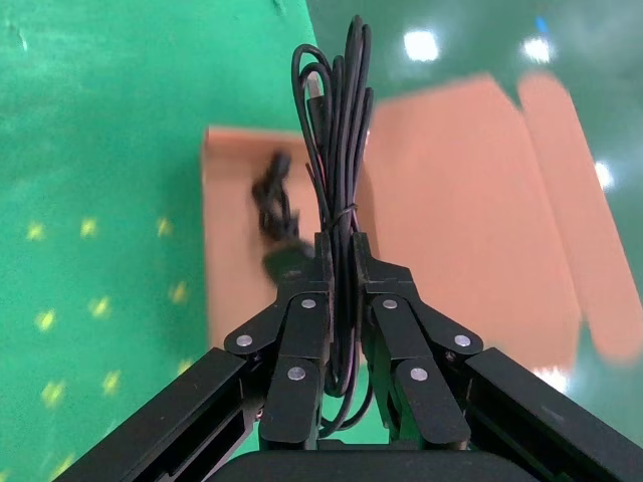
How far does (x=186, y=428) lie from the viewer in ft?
0.257

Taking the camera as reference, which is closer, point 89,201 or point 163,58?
point 89,201

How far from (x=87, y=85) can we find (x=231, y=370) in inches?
18.52

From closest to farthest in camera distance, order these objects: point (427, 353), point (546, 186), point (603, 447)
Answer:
point (603, 447) < point (427, 353) < point (546, 186)

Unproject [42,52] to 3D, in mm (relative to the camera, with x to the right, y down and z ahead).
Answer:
(-289, -195, 448)

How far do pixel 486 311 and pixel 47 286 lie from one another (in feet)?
1.313

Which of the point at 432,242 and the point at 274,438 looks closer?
the point at 274,438

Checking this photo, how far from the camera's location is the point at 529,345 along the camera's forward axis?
1.350 feet

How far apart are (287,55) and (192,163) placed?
204mm

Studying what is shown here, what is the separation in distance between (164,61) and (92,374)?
346 millimetres

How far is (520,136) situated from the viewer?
0.413m

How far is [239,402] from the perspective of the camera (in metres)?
0.094

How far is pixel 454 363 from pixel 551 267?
0.358 metres

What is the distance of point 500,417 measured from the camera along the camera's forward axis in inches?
3.46

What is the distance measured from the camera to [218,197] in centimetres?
46.9

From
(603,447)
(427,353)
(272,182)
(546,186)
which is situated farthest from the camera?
(272,182)

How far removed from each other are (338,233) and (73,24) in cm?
48.5

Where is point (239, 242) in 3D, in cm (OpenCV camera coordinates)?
(-8.7, 0.2, 46.3)

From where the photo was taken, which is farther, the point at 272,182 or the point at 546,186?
the point at 272,182

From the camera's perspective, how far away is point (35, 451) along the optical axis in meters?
0.342

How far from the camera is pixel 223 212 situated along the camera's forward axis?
0.467 metres

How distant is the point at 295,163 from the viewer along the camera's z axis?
0.488 m

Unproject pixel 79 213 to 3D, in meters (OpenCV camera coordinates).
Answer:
(-0.231, -0.026, 0.414)
